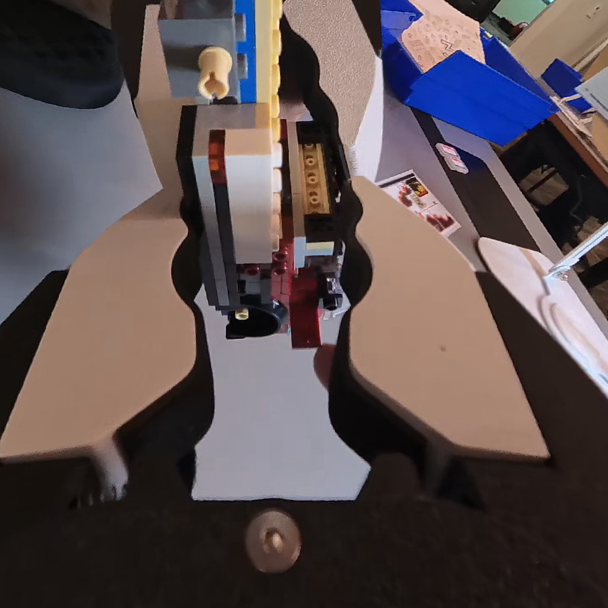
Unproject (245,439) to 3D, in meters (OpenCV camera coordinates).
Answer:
(-0.029, 0.062, 0.240)

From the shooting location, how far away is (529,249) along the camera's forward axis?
0.585 m

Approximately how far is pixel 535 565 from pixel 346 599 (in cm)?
2.0

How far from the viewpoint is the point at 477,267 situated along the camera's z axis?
0.487 m

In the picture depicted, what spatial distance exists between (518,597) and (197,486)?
18.2cm

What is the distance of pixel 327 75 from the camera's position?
0.482ft

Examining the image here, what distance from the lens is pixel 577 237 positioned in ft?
6.296

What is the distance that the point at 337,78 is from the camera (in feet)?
0.482

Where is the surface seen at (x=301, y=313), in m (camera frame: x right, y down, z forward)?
(-0.001, 0.001, 0.149)

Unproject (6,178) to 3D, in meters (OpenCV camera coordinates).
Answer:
(-0.156, -0.066, 0.225)

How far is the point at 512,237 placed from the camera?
0.588 metres

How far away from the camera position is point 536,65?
4.751m

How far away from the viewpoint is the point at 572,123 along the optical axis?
187.3 centimetres

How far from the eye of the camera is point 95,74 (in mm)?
274
